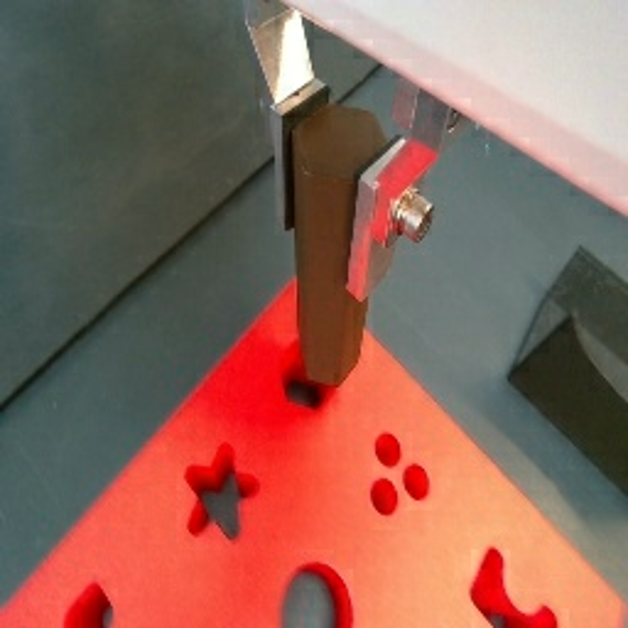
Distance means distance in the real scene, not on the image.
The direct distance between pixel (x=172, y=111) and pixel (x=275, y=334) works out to 16.1 cm.
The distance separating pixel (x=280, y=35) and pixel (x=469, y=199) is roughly 30.8 cm.
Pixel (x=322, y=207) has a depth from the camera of 12.2 cm.
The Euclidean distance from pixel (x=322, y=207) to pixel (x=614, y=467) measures 28.1 cm.
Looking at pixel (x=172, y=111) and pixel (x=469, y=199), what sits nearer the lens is pixel (x=172, y=111).
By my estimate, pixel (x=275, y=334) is 23.9 cm from the camera.
